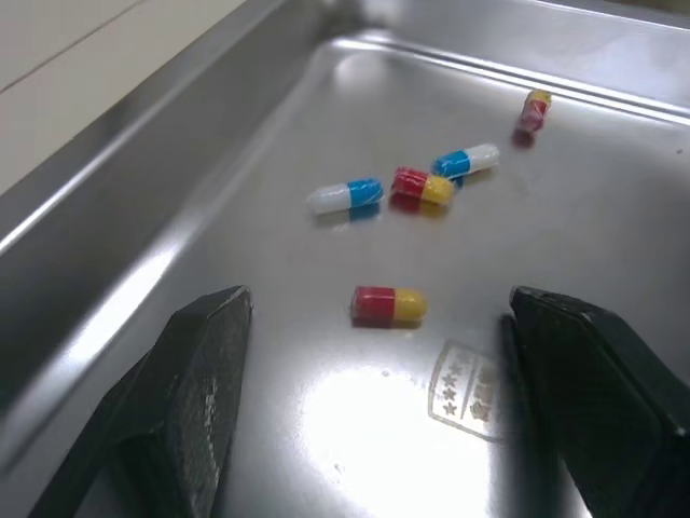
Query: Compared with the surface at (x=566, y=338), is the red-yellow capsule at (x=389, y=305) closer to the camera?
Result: No
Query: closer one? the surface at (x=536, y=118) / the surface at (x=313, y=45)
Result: surface at (x=536, y=118)
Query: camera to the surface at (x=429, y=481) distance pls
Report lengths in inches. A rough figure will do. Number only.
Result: 3
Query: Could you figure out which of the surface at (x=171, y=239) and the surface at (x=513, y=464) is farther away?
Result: surface at (x=171, y=239)
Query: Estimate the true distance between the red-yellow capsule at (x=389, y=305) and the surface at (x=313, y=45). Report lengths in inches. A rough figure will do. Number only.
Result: 5
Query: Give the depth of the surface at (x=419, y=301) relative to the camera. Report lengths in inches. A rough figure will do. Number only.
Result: 4
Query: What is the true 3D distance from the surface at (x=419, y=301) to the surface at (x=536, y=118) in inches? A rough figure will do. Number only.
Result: 3
